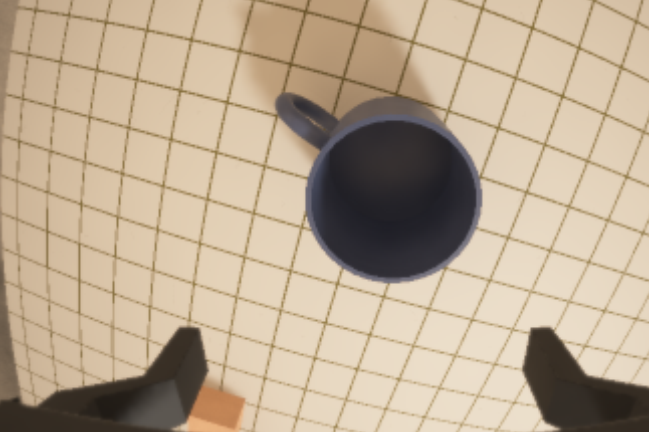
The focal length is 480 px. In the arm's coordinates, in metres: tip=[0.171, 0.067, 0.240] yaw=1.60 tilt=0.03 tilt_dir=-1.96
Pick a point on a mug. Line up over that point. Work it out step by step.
Mug: at (386, 187)
Spot straight below the gripper: (375, 161)
Offset right in the image ≈ 0.007 m
Offset up in the image ≈ -0.018 m
Image right, in the arm's axes = (cos(yaw), sin(yaw)) = (cos(1.60), sin(1.60)) = (-0.029, 1.000)
Image up, in the arm's axes = (-sin(yaw), cos(yaw)) = (-1.000, -0.029)
Move = offset right × image right + offset up × image up = 0.007 × (-0.029, 1.000) + (-0.018) × (-1.000, -0.029) = (0.018, 0.008) m
Target = tip + move = (0.171, 0.067) + (0.018, 0.008) = (0.189, 0.075) m
Length of the move = √(0.018² + 0.008²) = 0.01970 m
Already lined up (within 0.02 m)? 0.01970 < 0.02, so yes
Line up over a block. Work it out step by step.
Block: at (215, 412)
Spot straight below the gripper: (375, 161)
Offset right in the image ≈ -0.131 m
Offset up in the image ≈ -0.207 m
Image right, in the arm's axes = (cos(yaw), sin(yaw)) = (cos(1.60), sin(1.60)) = (-0.029, 1.000)
Image up, in the arm's axes = (-sin(yaw), cos(yaw)) = (-1.000, -0.029)
Move = offset right × image right + offset up × image up = -0.131 × (-0.029, 1.000) + (-0.207) × (-1.000, -0.029) = (0.211, -0.125) m
Target = tip + move = (0.171, 0.067) + (0.211, -0.125) = (0.382, -0.058) m
Length of the move = √(0.211² + (-0.125)²) = 0.245 m
Already lined up (within 0.02 m)? 0.245 ≥ 0.02, so no
